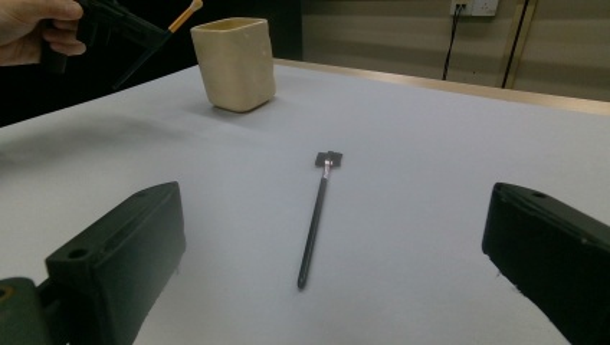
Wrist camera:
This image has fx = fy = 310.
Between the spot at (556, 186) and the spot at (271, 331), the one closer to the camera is the spot at (271, 331).
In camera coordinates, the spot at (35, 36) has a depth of 34.8 cm.
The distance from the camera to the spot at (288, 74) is 56.7 cm.
